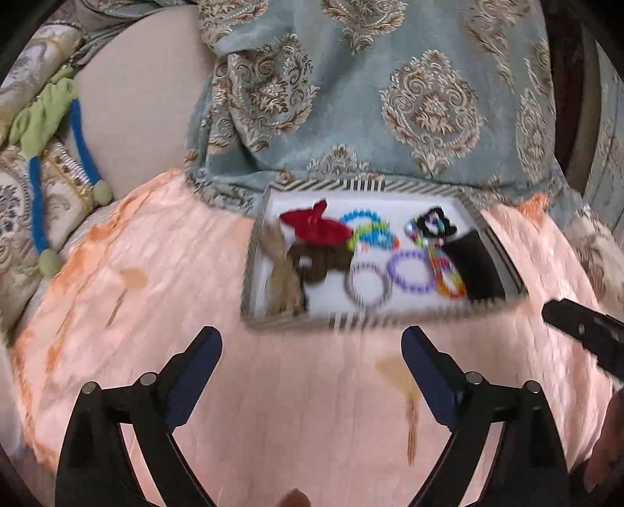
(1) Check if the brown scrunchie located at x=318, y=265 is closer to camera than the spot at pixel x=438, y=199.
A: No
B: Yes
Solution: B: Yes
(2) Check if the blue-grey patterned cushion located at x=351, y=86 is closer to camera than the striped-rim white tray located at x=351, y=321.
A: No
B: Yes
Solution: A: No
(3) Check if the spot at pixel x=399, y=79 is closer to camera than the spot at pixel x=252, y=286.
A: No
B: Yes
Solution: A: No
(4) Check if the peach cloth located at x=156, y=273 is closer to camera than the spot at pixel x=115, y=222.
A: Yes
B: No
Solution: A: Yes
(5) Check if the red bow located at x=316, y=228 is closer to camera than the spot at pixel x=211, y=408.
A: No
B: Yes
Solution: A: No
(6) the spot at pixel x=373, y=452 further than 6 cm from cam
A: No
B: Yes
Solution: B: Yes
